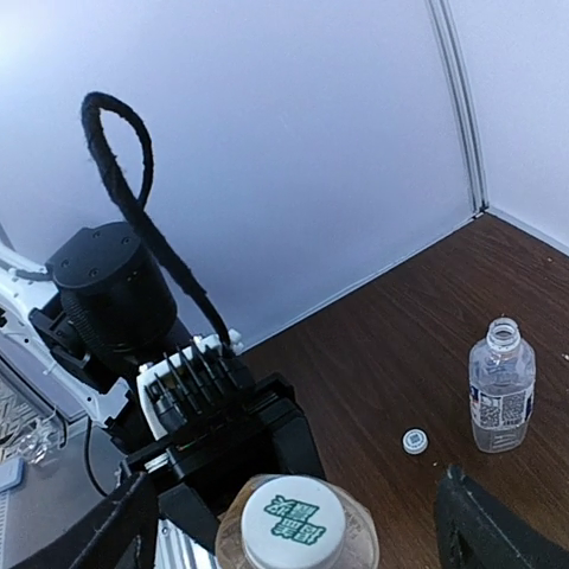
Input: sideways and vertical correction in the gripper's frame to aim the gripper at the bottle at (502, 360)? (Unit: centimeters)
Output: Right by 18.8 cm / down by 10.7 cm
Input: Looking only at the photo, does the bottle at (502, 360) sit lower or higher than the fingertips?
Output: Higher
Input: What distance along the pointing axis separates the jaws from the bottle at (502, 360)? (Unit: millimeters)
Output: 205 mm
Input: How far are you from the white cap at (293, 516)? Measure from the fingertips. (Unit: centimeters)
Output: 0.9 cm
